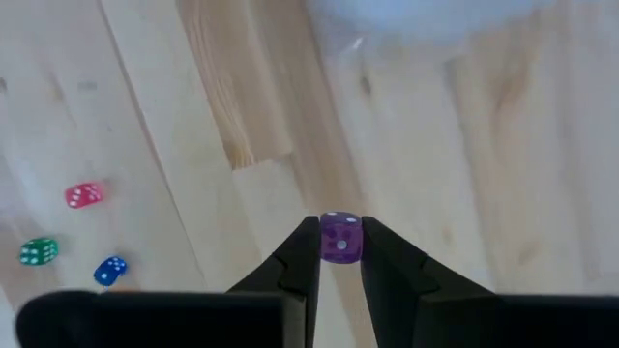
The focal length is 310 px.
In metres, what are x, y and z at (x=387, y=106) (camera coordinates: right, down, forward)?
(0.052, -0.045, 0.210)

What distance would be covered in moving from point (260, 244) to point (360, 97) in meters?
0.121

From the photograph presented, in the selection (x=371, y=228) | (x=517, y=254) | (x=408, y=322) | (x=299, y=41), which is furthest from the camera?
(x=517, y=254)

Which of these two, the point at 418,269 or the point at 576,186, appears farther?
the point at 576,186

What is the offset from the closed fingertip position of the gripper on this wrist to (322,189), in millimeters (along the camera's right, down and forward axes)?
(-2, -8, 107)

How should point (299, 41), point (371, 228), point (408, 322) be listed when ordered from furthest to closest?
point (299, 41)
point (371, 228)
point (408, 322)

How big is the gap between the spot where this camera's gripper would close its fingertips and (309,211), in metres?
0.109

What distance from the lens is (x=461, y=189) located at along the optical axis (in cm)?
22.0

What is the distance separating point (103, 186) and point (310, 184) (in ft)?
0.457

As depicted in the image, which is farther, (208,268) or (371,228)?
(208,268)

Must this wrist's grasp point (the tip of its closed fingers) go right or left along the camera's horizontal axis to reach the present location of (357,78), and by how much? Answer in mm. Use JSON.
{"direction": "right", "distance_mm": 21}

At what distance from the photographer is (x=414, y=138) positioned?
214mm

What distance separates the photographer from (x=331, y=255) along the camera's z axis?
100mm

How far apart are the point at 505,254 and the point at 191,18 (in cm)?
26.9

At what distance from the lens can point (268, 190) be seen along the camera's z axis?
21.5cm

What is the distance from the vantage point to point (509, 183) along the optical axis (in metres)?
0.220

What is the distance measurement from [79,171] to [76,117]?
0.117 feet

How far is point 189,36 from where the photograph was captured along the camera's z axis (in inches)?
7.87

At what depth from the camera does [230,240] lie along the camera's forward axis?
0.716ft

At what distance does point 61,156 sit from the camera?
0.678 feet

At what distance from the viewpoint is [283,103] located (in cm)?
20.8

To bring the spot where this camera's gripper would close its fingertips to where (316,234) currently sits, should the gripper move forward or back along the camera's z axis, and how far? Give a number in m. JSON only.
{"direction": "back", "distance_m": 0.020}

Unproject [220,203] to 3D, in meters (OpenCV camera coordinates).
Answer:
(-0.061, 0.020, 0.215)

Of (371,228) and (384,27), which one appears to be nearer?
(371,228)

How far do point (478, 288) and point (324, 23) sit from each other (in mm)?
187

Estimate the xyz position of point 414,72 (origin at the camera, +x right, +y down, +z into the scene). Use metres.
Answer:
(0.069, -0.068, 0.208)

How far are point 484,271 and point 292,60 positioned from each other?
0.201 m
